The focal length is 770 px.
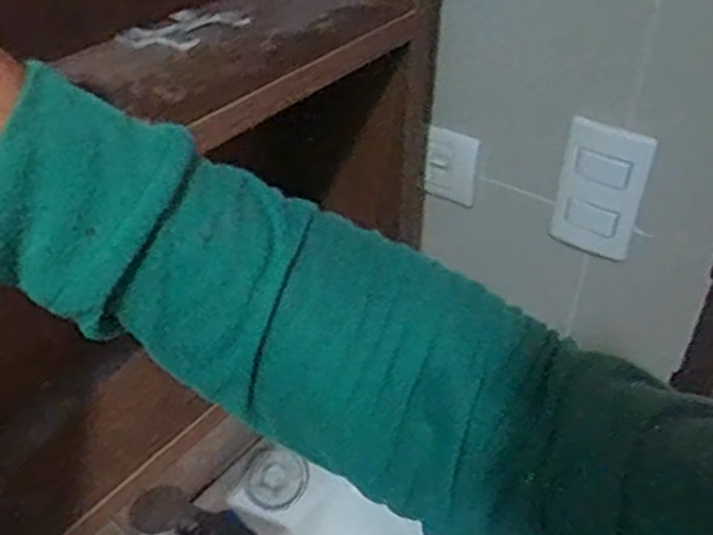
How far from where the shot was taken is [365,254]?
0.311 metres

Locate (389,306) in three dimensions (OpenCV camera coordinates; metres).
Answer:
(0.013, 0.015, 0.303)

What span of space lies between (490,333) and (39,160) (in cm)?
18.3

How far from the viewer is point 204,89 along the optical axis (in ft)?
1.446

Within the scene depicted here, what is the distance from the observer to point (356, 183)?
62.3cm

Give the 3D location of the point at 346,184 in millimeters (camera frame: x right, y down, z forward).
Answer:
(-8, -67, 620)

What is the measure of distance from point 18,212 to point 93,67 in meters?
0.248

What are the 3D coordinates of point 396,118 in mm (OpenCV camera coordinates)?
(31, -115, 598)

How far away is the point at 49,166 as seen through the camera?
237 mm

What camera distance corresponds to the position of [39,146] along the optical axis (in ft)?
0.769

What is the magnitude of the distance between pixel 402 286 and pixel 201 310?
82 mm

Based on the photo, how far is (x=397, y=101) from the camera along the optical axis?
58.4 centimetres

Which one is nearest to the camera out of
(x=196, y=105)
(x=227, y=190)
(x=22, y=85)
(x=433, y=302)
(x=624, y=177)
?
(x=22, y=85)

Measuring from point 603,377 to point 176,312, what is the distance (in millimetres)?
174

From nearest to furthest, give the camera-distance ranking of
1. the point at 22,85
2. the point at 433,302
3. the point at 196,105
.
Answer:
1. the point at 22,85
2. the point at 433,302
3. the point at 196,105

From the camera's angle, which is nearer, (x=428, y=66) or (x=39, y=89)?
(x=39, y=89)

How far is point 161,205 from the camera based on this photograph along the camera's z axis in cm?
25.3

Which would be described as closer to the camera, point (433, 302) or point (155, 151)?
point (155, 151)

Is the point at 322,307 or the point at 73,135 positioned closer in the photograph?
the point at 73,135

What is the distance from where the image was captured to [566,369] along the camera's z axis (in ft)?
1.043

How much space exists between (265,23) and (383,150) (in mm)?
148

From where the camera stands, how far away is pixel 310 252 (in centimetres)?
29.5

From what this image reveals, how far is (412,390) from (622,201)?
34.7 centimetres
